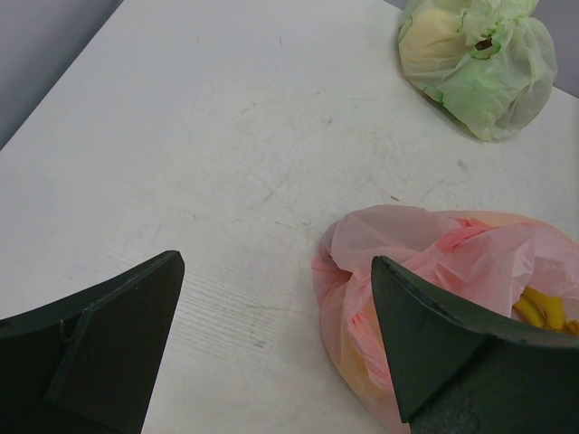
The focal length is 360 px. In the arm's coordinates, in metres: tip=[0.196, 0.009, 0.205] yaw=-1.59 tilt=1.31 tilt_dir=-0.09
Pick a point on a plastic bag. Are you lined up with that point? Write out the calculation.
Plastic bag: pixel (481, 58)
Where the gripper would land if lowered vertically: (224, 322)
Error right in the image ≈ 0.284 m
Error up in the image ≈ 0.328 m
Image right, in the arm's axes = (cos(yaw), sin(yaw)) = (cos(-1.59), sin(-1.59)) = (-0.019, -1.000)
Image up, in the arm's axes = (-sin(yaw), cos(yaw)) = (1.000, -0.019)
Move = error right × image right + error up × image up = 0.284 × (-0.019, -1.000) + 0.328 × (1.000, -0.019) = (0.323, -0.290) m
New position = tip + move = (0.196, 0.009) + (0.323, -0.290) = (0.519, -0.281) m
Length of the move = √(0.323² + (-0.290)²) = 0.434 m
Lined up (within 0.02 m)? 0.434 ≥ 0.02, so no
